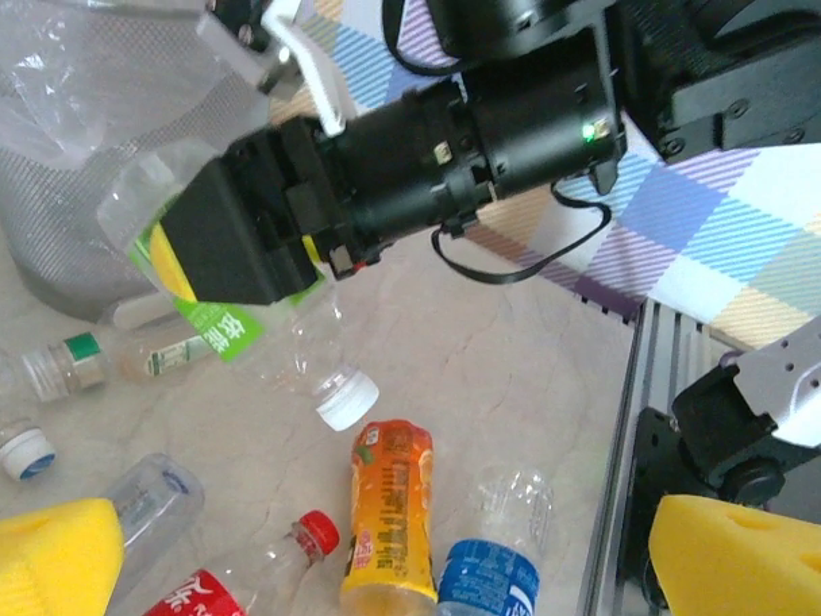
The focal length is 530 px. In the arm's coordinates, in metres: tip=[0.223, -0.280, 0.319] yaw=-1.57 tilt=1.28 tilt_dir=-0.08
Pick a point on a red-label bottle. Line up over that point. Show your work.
Red-label bottle: pixel (207, 615)
Where the gripper would land: below the picture
Offset right in the picture: about -0.041 m
Offset up in the picture: about 0.057 m
Picture right, in the arm's axes = (cos(yaw), sin(yaw)) = (cos(-1.57), sin(-1.57)) = (0.001, -1.000)
Picture up, in the arm's axes = (-sin(yaw), cos(yaw)) = (1.000, 0.001)
Move = offset right * picture right + offset up * picture up = -0.041 * (0.001, -1.000) + 0.057 * (1.000, 0.001) = (0.057, 0.041) m
Goal = tip + move = (0.223, -0.280) + (0.057, 0.041) = (0.280, -0.239) m
Distance to move = sqrt(0.057^2 + 0.041^2) = 0.070 m
Lined up before the move (within 0.02 m)? 0.070 >= 0.02, so no
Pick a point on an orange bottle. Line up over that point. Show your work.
Orange bottle: pixel (389, 507)
Where the gripper would land: below the picture
Offset right in the picture: about 0.062 m
Offset up in the picture: about 0.132 m
Picture right, in the arm's axes = (cos(yaw), sin(yaw)) = (cos(-1.57), sin(-1.57)) = (0.001, -1.000)
Picture up, in the arm's axes = (-sin(yaw), cos(yaw)) = (1.000, 0.001)
Move = offset right * picture right + offset up * picture up = 0.062 * (0.001, -1.000) + 0.132 * (1.000, 0.001) = (0.132, -0.062) m
Goal = tip + move = (0.223, -0.280) + (0.132, -0.062) = (0.355, -0.342) m
Distance to move = sqrt(0.132^2 + (-0.062)^2) = 0.146 m
Lined up before the move (within 0.02 m)? 0.146 >= 0.02, so no
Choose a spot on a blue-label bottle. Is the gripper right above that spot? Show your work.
Blue-label bottle: pixel (490, 581)
Where the gripper would land: below the picture
Offset right in the picture: about 0.127 m
Offset up in the picture: about 0.088 m
Picture right, in the arm's axes = (cos(yaw), sin(yaw)) = (cos(-1.57), sin(-1.57)) = (0.001, -1.000)
Picture up, in the arm's axes = (-sin(yaw), cos(yaw)) = (1.000, 0.001)
Move = offset right * picture right + offset up * picture up = 0.127 * (0.001, -1.000) + 0.088 * (1.000, 0.001) = (0.088, -0.127) m
Goal = tip + move = (0.223, -0.280) + (0.088, -0.127) = (0.311, -0.407) m
Distance to move = sqrt(0.088^2 + (-0.127)^2) = 0.155 m
Lined up (within 0.02 m)? 0.155 >= 0.02, so no
